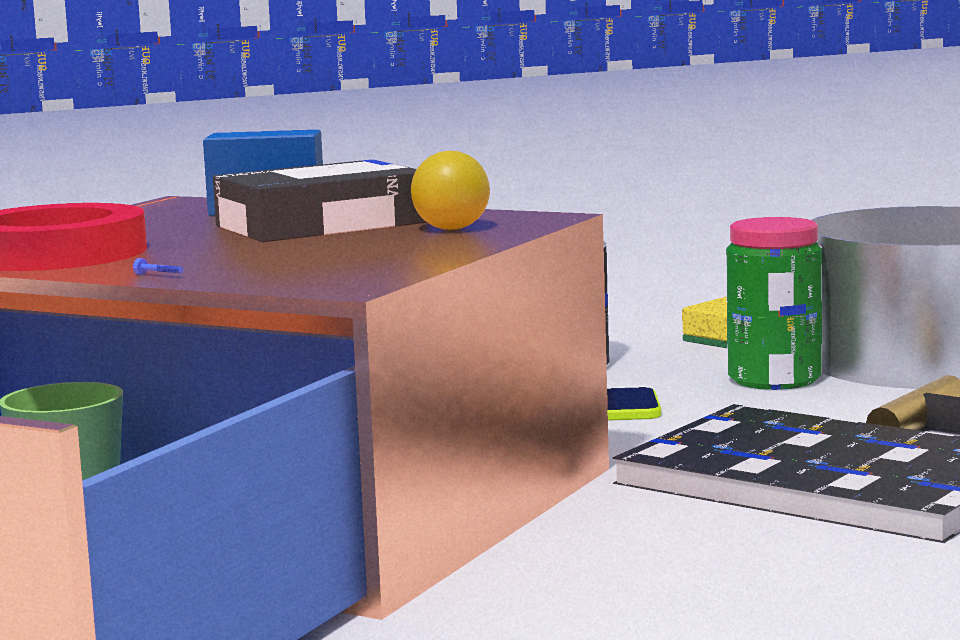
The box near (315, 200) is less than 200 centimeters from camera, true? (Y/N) Y
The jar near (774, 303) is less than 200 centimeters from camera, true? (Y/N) Y
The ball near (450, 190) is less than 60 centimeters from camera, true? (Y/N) N
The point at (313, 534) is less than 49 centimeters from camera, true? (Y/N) N
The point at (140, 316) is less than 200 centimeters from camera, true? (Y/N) Y
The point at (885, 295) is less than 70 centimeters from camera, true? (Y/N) N
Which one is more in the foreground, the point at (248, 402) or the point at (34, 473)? the point at (34, 473)
